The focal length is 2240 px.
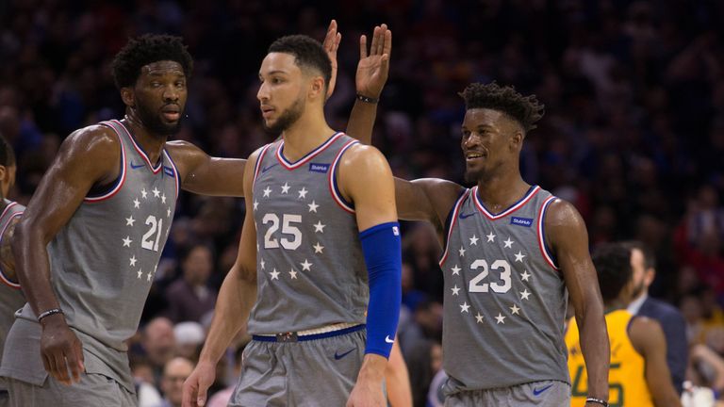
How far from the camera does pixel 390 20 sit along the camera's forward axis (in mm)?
31609

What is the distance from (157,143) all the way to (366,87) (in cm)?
145

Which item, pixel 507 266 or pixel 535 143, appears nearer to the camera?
pixel 507 266

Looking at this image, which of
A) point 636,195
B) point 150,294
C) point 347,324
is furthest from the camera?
point 636,195

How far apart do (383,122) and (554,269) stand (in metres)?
17.3

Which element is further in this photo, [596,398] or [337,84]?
[337,84]

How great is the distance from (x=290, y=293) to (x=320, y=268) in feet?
0.56

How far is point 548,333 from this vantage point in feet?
35.0

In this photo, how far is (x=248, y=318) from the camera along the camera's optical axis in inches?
410

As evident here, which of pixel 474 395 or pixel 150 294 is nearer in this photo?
pixel 474 395

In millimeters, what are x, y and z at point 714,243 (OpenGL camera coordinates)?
(4048, -461, -25719)

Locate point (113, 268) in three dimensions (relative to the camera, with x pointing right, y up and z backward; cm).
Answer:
(-114, -30, -1023)

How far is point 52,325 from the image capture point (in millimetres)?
9266

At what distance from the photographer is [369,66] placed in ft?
38.8

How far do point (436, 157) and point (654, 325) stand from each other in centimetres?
1372

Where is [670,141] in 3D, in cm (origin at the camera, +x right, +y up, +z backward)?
(398, 80, -2881)

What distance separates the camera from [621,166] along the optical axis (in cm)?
2739

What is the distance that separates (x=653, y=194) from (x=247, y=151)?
4.91 m

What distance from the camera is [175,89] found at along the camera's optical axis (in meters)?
10.8

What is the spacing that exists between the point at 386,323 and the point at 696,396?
6.97 m

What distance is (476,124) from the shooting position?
11.1 metres

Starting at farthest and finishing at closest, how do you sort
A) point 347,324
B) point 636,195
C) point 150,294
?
1. point 636,195
2. point 150,294
3. point 347,324

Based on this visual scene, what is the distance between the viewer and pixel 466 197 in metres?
11.3
